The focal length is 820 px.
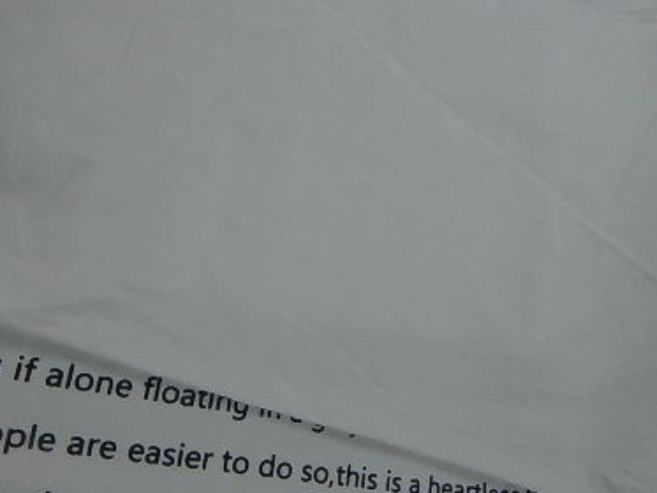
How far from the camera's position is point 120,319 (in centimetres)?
32.3

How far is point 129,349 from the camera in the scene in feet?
1.061

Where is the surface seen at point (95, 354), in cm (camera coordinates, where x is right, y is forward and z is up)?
(-8.6, 31.8, -4.0)

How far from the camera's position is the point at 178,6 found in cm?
35.2

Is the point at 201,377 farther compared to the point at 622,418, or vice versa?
the point at 622,418

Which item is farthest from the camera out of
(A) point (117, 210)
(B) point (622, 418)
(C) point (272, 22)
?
(B) point (622, 418)

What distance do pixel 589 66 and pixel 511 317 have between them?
0.160 metres

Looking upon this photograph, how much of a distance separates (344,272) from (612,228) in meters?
0.169

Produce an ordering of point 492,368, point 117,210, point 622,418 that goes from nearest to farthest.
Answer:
point 117,210, point 492,368, point 622,418

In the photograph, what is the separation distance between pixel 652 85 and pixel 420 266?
0.206m

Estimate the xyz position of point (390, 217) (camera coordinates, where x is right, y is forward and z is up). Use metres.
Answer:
(0.029, 0.382, 0.014)

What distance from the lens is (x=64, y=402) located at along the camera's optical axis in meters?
0.312

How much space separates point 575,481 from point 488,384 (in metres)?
0.070

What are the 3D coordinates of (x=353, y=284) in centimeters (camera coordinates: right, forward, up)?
(1.1, 36.9, -1.7)

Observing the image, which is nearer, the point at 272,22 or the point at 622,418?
the point at 272,22

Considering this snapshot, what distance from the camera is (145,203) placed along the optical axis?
0.333 m

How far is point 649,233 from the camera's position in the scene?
1.490 ft

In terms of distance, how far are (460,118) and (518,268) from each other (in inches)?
3.21

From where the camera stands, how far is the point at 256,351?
34.5 centimetres

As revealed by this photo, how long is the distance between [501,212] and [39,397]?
228 millimetres

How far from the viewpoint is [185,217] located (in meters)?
0.339

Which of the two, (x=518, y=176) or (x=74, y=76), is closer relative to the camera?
(x=74, y=76)

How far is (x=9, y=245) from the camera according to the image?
309 millimetres
